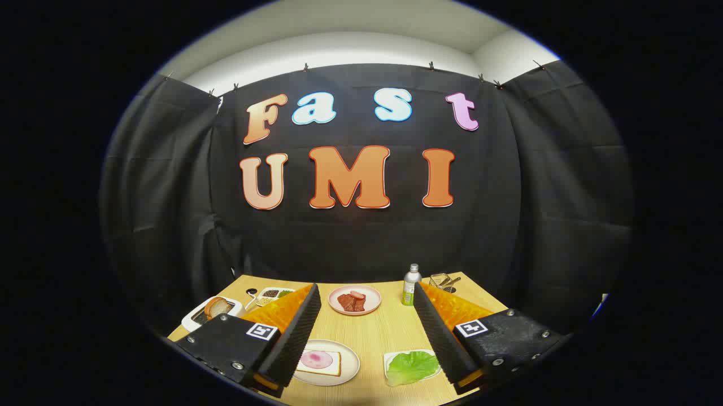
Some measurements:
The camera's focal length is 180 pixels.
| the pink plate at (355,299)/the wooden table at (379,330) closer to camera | wooden table |
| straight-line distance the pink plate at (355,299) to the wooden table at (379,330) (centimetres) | 17.8 |
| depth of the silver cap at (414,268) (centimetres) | 57.6 |
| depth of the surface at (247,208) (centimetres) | 88.6 |
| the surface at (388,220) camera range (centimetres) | 86.6 |
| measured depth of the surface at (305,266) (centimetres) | 91.4 |
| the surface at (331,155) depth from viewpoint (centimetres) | 82.1 |
